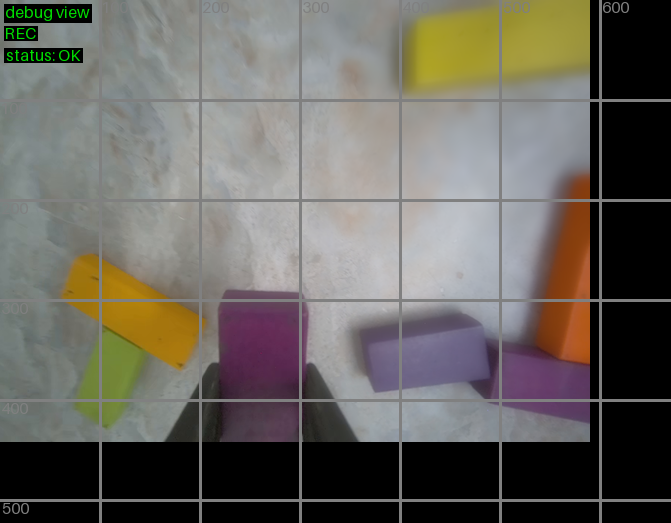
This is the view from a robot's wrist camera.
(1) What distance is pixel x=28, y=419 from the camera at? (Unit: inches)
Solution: roughly 6.0 inches
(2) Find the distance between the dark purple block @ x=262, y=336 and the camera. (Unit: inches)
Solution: roughly 2.9 inches
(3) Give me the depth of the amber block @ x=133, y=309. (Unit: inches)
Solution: roughly 5.3 inches
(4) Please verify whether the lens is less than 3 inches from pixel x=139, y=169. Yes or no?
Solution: no
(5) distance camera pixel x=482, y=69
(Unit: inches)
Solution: roughly 5.3 inches
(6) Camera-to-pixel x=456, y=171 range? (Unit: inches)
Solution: roughly 5.9 inches
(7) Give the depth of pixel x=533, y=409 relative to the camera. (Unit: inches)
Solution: roughly 5.7 inches
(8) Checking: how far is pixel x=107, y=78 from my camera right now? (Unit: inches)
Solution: roughly 5.6 inches
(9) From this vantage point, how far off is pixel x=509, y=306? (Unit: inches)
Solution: roughly 6.1 inches
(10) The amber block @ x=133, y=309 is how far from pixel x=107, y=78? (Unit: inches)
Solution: roughly 5.2 inches
